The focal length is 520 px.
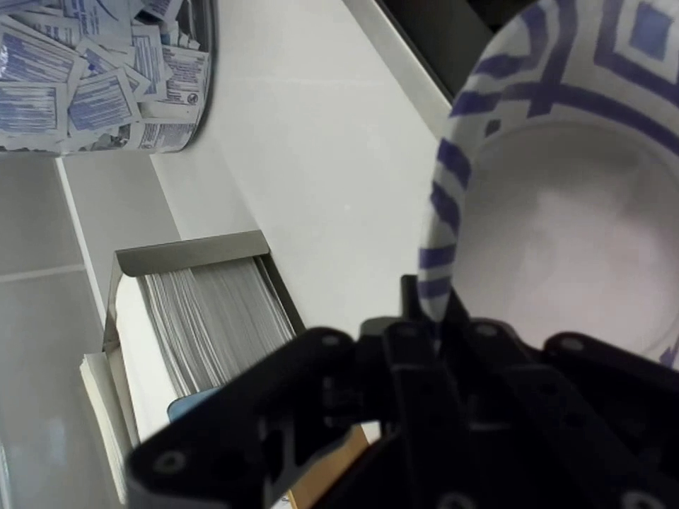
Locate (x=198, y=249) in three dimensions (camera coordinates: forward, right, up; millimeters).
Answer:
(386, -106, 3)

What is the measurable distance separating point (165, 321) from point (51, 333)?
22.3 centimetres

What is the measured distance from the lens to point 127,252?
35.9 cm

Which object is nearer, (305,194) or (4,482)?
(305,194)

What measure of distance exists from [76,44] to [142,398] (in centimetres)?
26.7

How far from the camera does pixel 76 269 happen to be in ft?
1.76

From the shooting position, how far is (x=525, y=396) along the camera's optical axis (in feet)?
0.32

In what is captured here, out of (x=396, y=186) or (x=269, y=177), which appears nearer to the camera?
(x=396, y=186)

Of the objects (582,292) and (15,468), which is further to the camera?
(15,468)

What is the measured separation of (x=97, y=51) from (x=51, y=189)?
252mm

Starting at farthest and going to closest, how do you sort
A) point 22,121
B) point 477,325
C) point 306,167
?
1. point 22,121
2. point 306,167
3. point 477,325

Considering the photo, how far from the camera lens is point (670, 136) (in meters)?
0.17

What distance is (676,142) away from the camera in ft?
0.55

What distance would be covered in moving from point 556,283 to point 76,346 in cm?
45.6

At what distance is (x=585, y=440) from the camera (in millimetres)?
84

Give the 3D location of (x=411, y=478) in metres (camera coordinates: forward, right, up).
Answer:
(0.073, 0.010, -0.032)

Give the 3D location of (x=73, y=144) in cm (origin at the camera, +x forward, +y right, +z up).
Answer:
(43.4, -22.5, 9.3)

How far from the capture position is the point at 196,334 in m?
0.34

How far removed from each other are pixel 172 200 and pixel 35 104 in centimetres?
22.3

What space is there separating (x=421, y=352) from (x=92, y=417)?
44.6 centimetres

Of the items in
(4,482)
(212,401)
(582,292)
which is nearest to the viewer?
(212,401)

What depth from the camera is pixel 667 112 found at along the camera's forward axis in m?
0.16

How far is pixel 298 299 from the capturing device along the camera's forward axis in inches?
15.18
